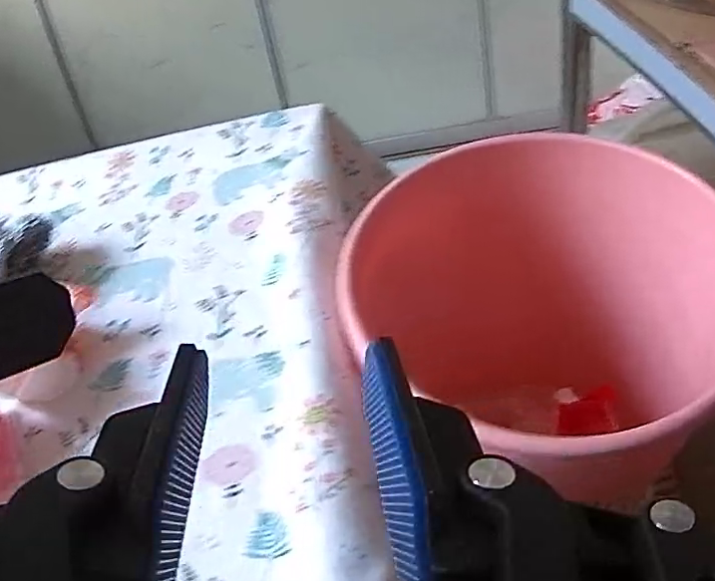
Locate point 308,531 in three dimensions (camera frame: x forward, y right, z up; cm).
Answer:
(21.8, -1.6, -9.1)

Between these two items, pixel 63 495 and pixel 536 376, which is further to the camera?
pixel 536 376

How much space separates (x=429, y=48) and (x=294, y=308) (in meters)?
0.897

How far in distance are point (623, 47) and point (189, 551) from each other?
0.508 meters

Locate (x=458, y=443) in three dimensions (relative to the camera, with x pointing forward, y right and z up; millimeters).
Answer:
(95, 16, -25)

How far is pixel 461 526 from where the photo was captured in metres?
0.080

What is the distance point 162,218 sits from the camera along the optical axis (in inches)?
15.34

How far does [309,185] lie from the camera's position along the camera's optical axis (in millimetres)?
378

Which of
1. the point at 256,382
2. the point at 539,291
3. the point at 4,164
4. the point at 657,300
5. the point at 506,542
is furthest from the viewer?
the point at 4,164

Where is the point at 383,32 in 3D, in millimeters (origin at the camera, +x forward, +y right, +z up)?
(1033, 54, 458)

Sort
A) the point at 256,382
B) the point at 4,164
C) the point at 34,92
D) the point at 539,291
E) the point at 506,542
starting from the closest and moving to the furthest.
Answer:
the point at 506,542 → the point at 256,382 → the point at 539,291 → the point at 34,92 → the point at 4,164

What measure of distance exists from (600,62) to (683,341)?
93.0cm

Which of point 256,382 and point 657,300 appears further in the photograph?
point 657,300

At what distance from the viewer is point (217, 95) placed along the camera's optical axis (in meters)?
1.084

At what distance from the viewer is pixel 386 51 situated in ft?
3.479

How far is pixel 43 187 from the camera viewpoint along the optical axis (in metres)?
0.431

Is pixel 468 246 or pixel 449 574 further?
pixel 468 246

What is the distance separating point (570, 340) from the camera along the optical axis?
0.425m

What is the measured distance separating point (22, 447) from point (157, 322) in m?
0.101

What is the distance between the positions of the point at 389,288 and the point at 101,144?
0.982 meters

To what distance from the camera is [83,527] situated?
0.072 m

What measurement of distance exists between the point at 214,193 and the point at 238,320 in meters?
0.120

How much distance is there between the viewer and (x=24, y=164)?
113.3cm
